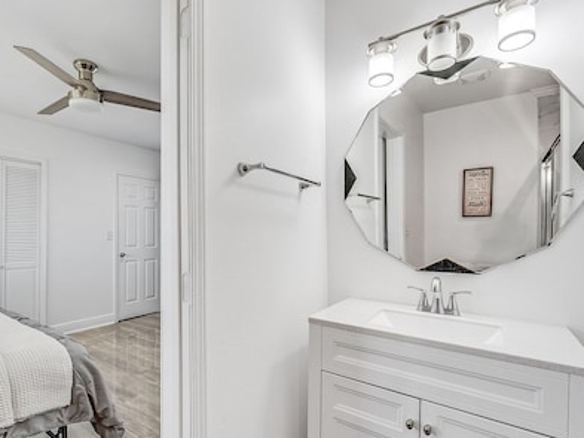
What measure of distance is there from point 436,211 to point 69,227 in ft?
13.0

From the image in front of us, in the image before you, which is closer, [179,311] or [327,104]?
[179,311]

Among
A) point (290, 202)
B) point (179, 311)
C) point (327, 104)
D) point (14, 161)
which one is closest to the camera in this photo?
point (179, 311)

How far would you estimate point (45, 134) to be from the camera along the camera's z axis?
3.46m

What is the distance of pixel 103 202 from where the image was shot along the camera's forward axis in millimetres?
4054

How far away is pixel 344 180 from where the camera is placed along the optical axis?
1818 millimetres

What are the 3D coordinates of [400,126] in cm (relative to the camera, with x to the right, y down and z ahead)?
(48, -43, 170)

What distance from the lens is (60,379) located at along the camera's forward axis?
1.38 meters

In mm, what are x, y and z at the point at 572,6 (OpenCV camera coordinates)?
(1000, -775, 1462)

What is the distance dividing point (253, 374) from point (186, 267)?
0.55 meters

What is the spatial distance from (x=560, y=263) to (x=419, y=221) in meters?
0.50

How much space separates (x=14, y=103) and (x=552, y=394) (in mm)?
4280

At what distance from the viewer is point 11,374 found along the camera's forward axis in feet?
4.09

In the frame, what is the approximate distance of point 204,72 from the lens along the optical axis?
3.32ft

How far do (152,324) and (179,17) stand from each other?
413 centimetres

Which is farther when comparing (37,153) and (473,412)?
(37,153)

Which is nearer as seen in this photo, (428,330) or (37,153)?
(428,330)

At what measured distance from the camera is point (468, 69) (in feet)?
5.18

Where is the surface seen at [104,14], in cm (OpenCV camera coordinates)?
(-114, -122, 186)

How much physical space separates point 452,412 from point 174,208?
3.52ft

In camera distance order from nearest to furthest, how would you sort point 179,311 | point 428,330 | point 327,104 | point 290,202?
point 179,311
point 428,330
point 290,202
point 327,104

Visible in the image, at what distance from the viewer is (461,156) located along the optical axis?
1.61 meters

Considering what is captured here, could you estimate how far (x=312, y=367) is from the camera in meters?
1.30
